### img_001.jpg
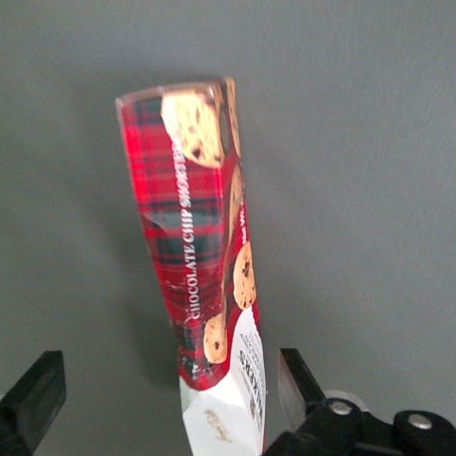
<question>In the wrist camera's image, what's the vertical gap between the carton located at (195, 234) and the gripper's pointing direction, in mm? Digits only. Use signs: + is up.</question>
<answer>+53</answer>
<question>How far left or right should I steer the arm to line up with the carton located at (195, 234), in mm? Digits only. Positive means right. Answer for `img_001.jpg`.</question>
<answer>+12</answer>
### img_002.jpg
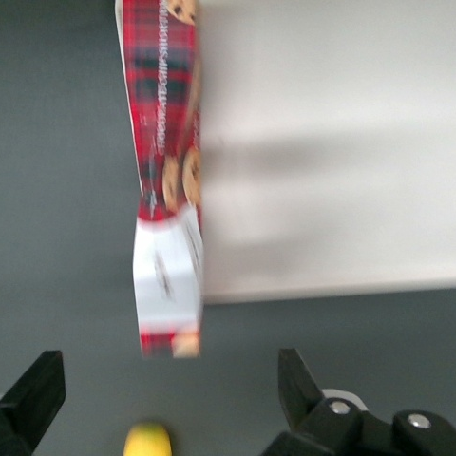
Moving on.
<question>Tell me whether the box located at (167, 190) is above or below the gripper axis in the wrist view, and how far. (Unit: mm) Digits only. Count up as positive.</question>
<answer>+68</answer>
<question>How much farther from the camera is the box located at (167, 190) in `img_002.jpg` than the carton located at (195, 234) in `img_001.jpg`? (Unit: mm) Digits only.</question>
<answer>59</answer>
